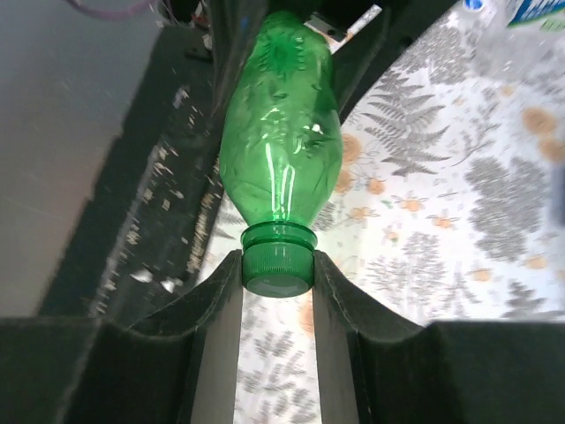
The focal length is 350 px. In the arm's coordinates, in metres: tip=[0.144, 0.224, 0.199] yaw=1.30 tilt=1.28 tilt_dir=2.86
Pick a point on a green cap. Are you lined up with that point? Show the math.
Green cap: at (277, 247)
Where the gripper would land if it went straight down: (279, 260)
Gap right in the picture ~ -0.002 m
Gap up in the picture ~ -0.001 m
Picture right, in the arm's axes = (cos(yaw), sin(yaw)) = (cos(1.30), sin(1.30)) = (0.267, 0.964)
Picture up, in the arm's axes = (-sin(yaw), cos(yaw)) = (-0.964, 0.267)
Move = gap right * picture right + gap up * picture up = -0.002 * (0.267, 0.964) + (-0.001) * (-0.964, 0.267) = (0.000, -0.002) m
Target = tip + move = (0.144, 0.224) + (0.000, -0.002) = (0.144, 0.222) m
Distance to move = sqrt(0.000**2 + (-0.002)**2) = 0.002 m
Lined up (within 0.02 m)? 0.002 < 0.02, so yes
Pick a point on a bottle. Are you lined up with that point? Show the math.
Bottle: at (281, 150)
Where the gripper would land if it went straight down: (279, 260)
Gap right in the picture ~ 0.000 m
Gap up in the picture ~ 0.042 m
Picture right, in the arm's axes = (cos(yaw), sin(yaw)) = (cos(1.30), sin(1.30)) = (0.267, 0.964)
Picture up, in the arm's axes = (-sin(yaw), cos(yaw)) = (-0.964, 0.267)
Move = gap right * picture right + gap up * picture up = 0.000 * (0.267, 0.964) + 0.042 * (-0.964, 0.267) = (-0.040, 0.011) m
Target = tip + move = (0.144, 0.224) + (-0.040, 0.011) = (0.104, 0.235) m
Distance to move = sqrt((-0.040)**2 + 0.011**2) = 0.041 m
Lined up (within 0.02 m)? 0.041 >= 0.02, so no
